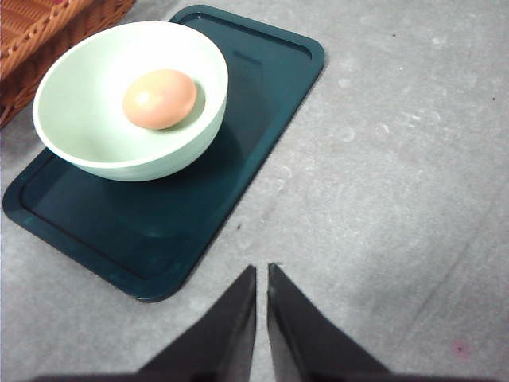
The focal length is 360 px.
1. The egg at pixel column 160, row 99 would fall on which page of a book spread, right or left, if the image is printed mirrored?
Right.
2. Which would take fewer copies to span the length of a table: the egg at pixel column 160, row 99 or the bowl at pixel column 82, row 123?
The bowl.
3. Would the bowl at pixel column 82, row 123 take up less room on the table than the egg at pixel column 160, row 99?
No.
